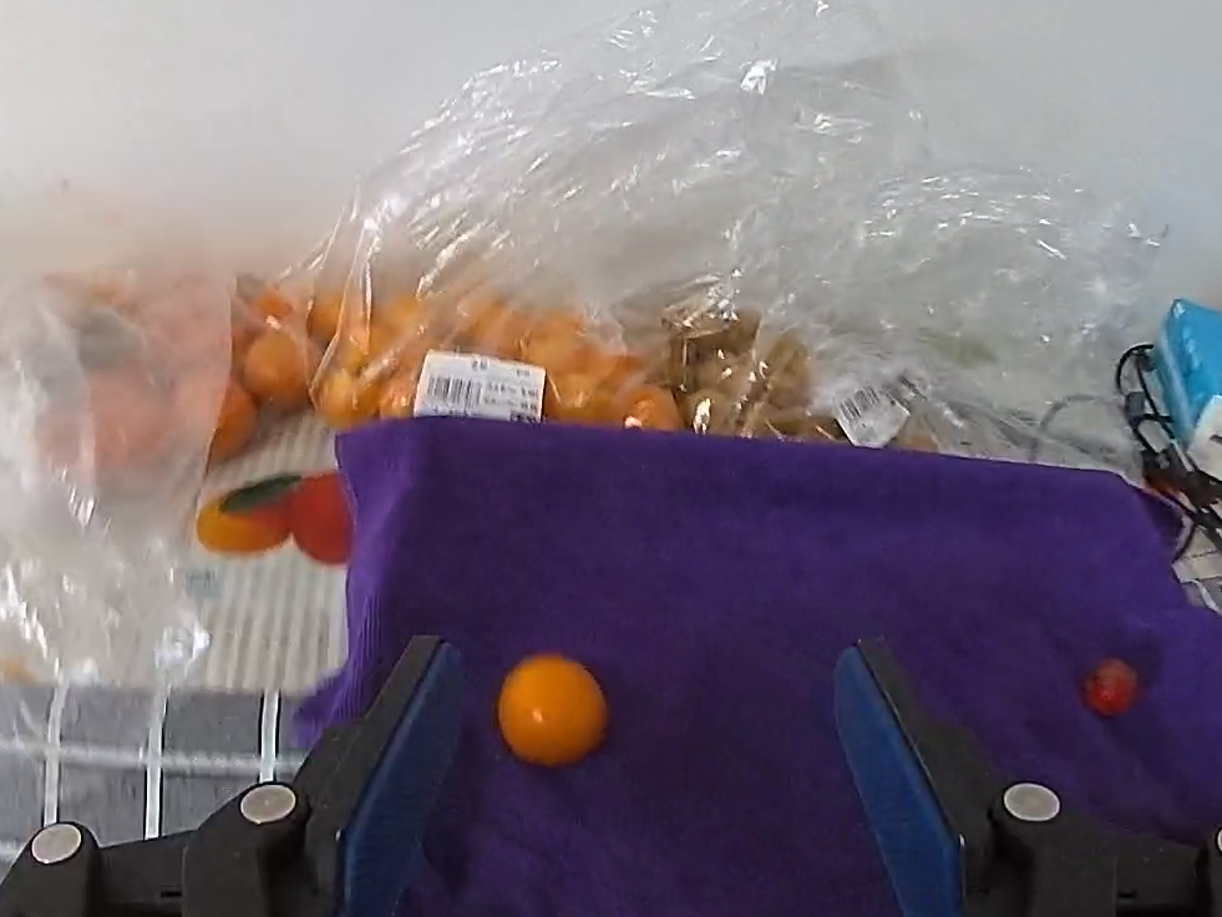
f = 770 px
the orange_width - 35 millimeters
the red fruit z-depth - 257 millimeters
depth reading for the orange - 221 millimeters
